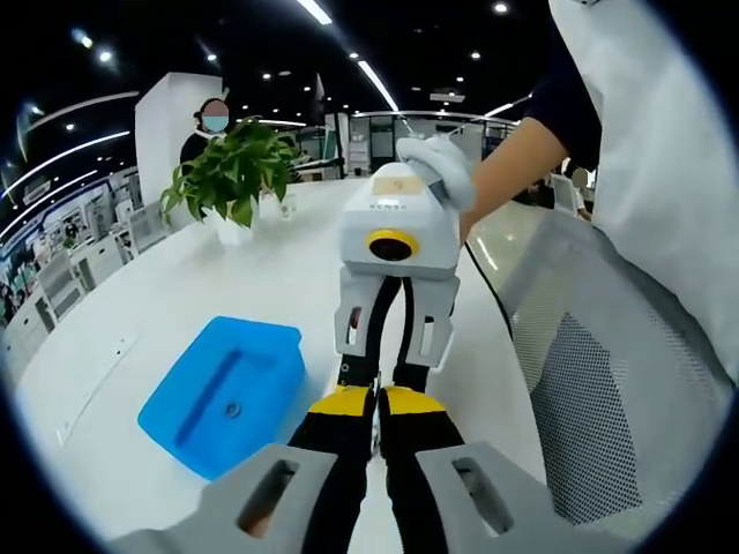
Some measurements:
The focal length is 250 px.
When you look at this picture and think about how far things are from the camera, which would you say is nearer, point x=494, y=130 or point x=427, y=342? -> Point x=427, y=342.
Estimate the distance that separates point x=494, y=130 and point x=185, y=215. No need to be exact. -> 654 cm.
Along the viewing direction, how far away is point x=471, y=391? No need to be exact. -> 21 cm.
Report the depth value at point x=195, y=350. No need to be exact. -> 20 cm.
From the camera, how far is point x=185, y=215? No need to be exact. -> 212 cm.
